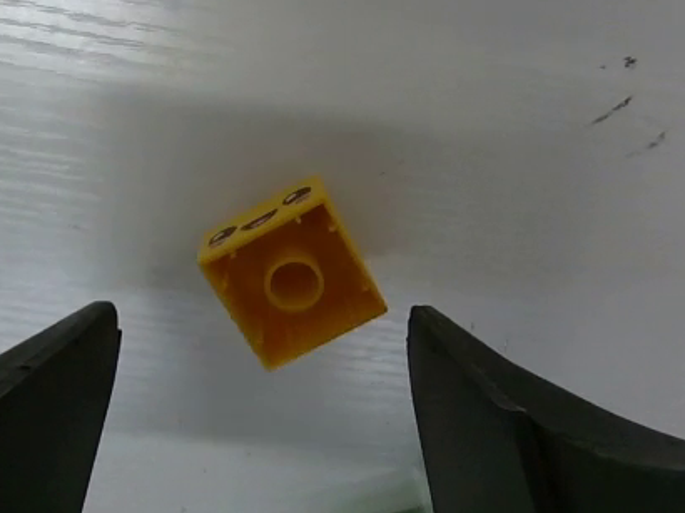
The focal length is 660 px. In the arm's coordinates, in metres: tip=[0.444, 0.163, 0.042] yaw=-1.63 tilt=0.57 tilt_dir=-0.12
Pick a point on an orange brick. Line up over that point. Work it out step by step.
Orange brick: pixel (283, 268)
Going straight down, the gripper lands at: (259, 318)
Gap right in the picture: about 0.005 m
Gap up in the picture: about 0.011 m
Picture right, in the arm's axes = (cos(yaw), sin(yaw)) = (cos(-1.63), sin(-1.63)) = (-0.059, -0.998)
Picture up, in the arm's axes = (-sin(yaw), cos(yaw)) = (0.998, -0.059)
Move = gap right * picture right + gap up * picture up = 0.005 * (-0.059, -0.998) + 0.011 * (0.998, -0.059) = (0.011, -0.006) m
Target = tip + move = (0.444, 0.163) + (0.011, -0.006) = (0.455, 0.157) m
Distance to move = sqrt(0.011^2 + (-0.006)^2) = 0.013 m
Lined up already (within 0.02 m)? 0.013 < 0.02, so yes
